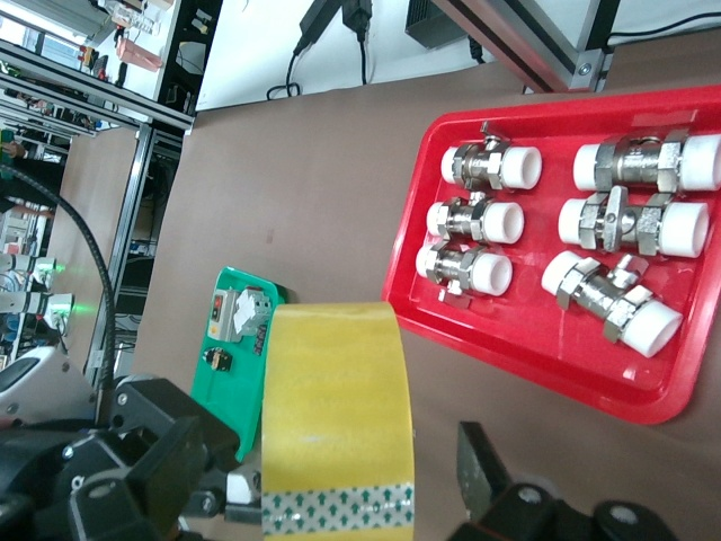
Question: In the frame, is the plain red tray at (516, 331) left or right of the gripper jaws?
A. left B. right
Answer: B.

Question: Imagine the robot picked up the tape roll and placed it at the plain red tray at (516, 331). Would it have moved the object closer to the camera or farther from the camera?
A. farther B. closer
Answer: A.

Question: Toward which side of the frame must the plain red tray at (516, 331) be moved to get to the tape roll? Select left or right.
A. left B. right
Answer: A.

